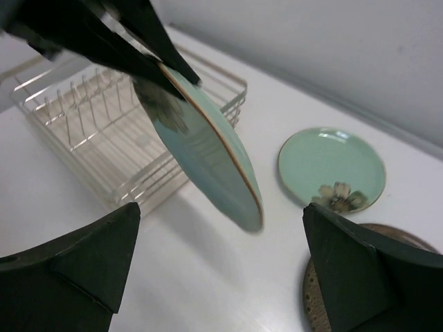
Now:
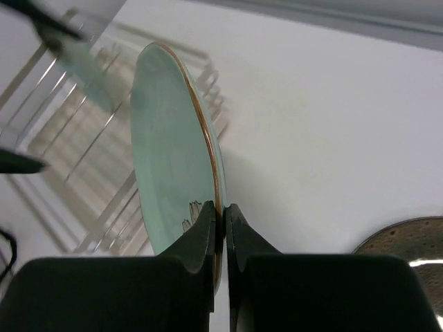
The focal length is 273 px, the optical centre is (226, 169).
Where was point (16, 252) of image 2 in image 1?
out of view
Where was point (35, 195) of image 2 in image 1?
[20, 159]
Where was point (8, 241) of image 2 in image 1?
out of view
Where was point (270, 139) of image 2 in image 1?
[266, 158]
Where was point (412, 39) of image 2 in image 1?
[364, 119]
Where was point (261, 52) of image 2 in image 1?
[264, 98]
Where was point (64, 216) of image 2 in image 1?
[53, 183]
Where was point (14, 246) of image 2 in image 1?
out of view
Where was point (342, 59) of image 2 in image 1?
[321, 118]
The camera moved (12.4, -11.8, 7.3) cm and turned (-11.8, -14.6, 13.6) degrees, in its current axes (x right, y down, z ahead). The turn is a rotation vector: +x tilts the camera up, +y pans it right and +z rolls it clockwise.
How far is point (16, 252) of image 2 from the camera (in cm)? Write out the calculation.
In image 1: out of view, so can't triangulate
Depth ≈ 54.8 cm
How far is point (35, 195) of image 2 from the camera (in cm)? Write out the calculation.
In image 1: (20, 159)
Lens distortion: small
Without the rotation = (20, 159) rotated by (11.8, 14.6, -13.6) degrees = (108, 143)
Parallax in x = 108 - 35 = 73 px
Pixels from centre = 108 - 226 = -118 px
Depth = (focal length · move right - pixels from centre · move ahead) / parallax = (273 · 12.4 - (-118) · 7.3) / 73 = (3385.2 - (-861.4)) / 73 = 4246.6 / 73 = 58.2 cm
